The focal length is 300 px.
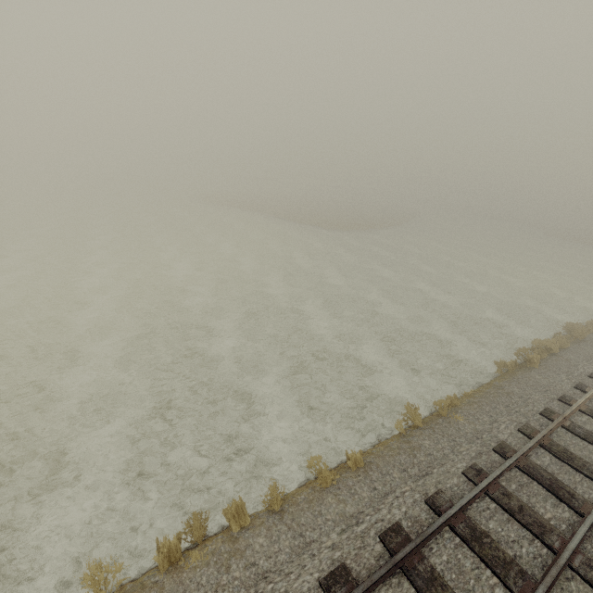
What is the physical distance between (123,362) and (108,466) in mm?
4742

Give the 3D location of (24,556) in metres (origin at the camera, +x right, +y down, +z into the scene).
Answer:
(-5.44, 5.19, 5.93)

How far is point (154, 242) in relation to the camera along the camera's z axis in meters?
29.0

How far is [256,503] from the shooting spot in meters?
7.07

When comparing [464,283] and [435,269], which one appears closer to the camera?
[464,283]

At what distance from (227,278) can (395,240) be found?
25.0m

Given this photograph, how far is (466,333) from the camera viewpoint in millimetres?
15914

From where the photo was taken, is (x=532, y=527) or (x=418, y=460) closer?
(x=532, y=527)

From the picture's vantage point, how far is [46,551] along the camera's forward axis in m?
6.01

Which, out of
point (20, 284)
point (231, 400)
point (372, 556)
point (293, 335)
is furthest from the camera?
point (20, 284)

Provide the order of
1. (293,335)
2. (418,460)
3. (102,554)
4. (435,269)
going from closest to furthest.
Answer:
(102,554) → (418,460) → (293,335) → (435,269)

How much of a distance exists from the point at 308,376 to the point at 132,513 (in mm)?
6669

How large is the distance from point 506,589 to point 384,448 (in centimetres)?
332

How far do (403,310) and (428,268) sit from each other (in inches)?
442

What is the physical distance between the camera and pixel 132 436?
859 cm

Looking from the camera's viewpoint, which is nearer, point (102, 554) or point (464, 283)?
point (102, 554)

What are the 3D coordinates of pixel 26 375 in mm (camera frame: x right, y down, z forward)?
(-9757, 2862, 10711)

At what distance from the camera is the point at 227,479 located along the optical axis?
24.9 ft

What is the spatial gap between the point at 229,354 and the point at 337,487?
282 inches

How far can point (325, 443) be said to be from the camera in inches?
346

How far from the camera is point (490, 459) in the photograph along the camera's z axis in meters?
7.65
